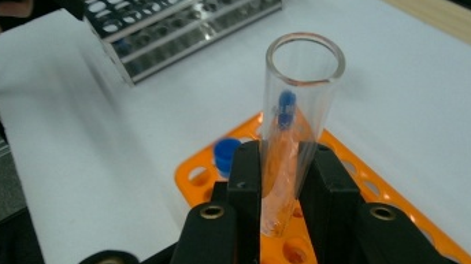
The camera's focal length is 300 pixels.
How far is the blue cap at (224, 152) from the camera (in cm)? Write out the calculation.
Real size ≈ 1.8 cm
Edge pixels: (218, 170), (229, 138)
Apparent size = sqrt((229 - 218)^2 + (170 - 138)^2) = 34 px
Distance from the camera = focal length * real size / apparent size = 300 * 1.8 / 34 = 15.9 cm
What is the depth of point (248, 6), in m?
0.40
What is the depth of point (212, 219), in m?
0.07
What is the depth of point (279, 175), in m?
0.08
